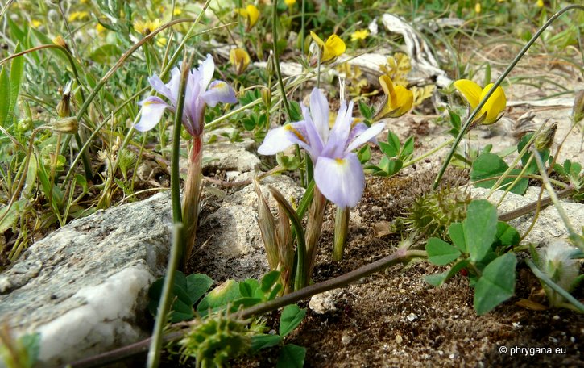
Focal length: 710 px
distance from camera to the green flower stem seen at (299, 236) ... 182 mm
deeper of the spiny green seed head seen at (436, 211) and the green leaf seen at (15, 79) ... the green leaf
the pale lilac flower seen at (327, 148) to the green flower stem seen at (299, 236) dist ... 24 mm
